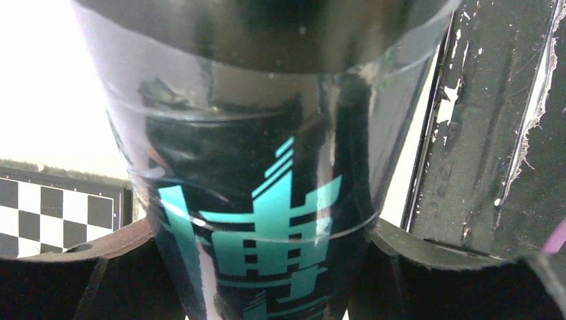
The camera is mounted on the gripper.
| measured depth of the spot at (392,215) (centimetres) | 26.1 |
| depth to the spot at (14,53) (centimetres) | 35.9 |
| the spot at (429,104) ↔ the spot at (273,215) distance (centimetres) | 23.2 |
| range offset the spot at (429,104) behind the spot at (177,115) (centimetres) | 19.3 |
| sensor-to-spot at (344,297) distance (centimetres) | 8.8 |
| depth of the spot at (497,89) (centimetres) | 22.9 |
| the spot at (273,215) distance to camera (centimetres) | 6.1 |
| Distance (the spot at (497,89), the spot at (344,297)) (centimetres) | 23.2 |
